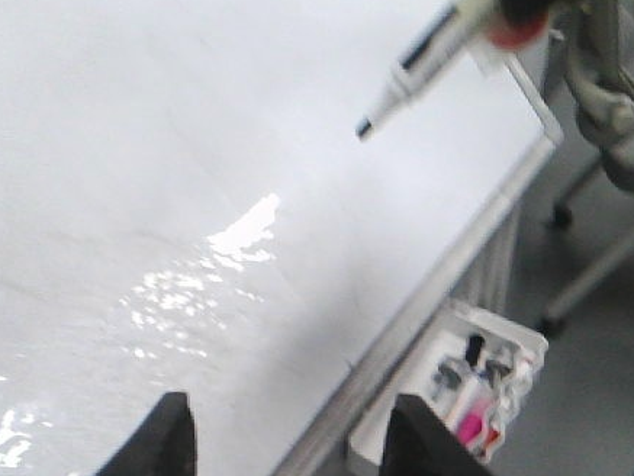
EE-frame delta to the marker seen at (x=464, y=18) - 6.7 centimetres right / 5.5 centimetres up / 18.3 centimetres forward
